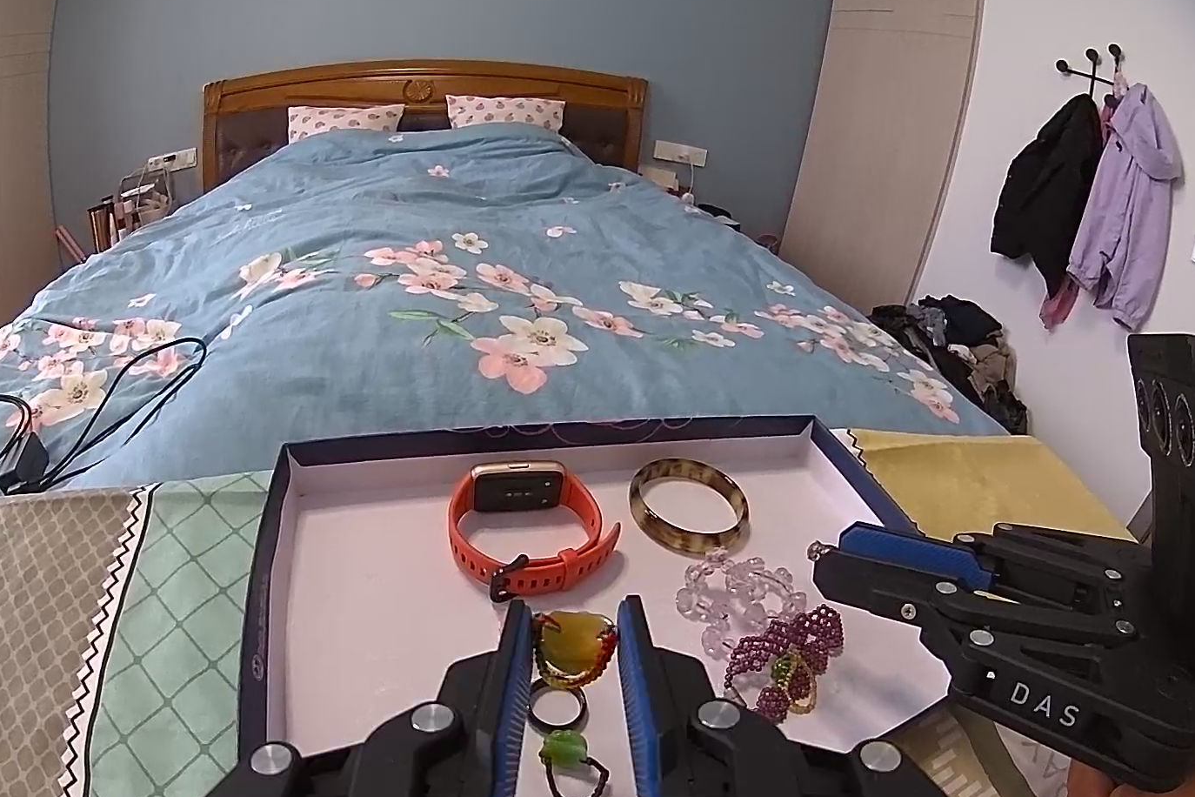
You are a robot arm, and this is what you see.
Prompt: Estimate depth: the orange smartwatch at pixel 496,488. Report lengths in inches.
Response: 9.3 in.

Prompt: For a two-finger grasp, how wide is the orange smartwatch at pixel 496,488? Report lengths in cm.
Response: 6.7 cm.

